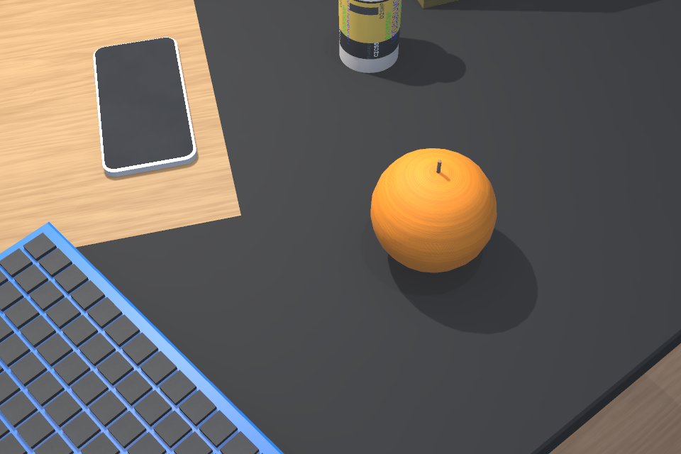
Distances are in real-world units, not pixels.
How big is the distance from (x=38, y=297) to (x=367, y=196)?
0.789ft

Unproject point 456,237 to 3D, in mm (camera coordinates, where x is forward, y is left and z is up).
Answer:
(518, -73, -6)

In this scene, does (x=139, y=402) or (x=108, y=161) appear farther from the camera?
(x=108, y=161)

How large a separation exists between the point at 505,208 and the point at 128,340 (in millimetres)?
282

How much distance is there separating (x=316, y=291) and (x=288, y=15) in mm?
299

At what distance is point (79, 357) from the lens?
1.680 feet

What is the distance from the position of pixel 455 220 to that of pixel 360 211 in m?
0.107

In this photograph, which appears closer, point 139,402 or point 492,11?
point 139,402

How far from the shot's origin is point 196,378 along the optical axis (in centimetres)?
50.6

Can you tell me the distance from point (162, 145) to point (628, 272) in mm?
356

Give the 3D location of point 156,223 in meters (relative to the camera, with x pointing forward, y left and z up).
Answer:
(0.598, 0.134, 0.002)

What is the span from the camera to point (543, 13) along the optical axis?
2.441ft

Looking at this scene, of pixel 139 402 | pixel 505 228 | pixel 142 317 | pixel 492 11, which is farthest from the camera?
pixel 492 11

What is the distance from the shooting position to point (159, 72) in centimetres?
68.5

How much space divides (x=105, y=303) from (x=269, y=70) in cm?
26.2

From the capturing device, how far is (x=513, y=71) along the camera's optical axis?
69.7 centimetres

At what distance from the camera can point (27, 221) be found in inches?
23.61

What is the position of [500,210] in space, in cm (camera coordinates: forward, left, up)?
(60.4, -11.8, 1.2)

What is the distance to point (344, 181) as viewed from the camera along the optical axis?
0.622 meters

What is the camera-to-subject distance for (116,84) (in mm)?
677

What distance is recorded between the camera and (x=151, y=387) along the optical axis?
1.639 feet

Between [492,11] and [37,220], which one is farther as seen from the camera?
[492,11]

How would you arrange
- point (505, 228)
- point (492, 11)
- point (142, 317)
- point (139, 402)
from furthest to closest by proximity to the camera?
point (492, 11) > point (505, 228) > point (142, 317) > point (139, 402)
